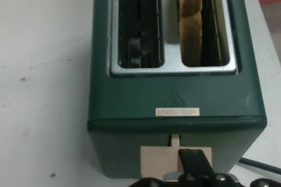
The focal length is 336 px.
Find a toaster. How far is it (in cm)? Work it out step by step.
Location: (174, 113)
Endpoints: (90, 75), (257, 75)
Size in the image = 257 - 90 = 167 px
Real size ≈ 12.3 cm
Distance from the camera = focal length × real size / size in the image = 336 × 12.3 / 167 = 24.7 cm
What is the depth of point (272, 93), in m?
0.421
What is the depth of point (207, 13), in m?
0.303
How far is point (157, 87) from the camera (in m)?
0.242
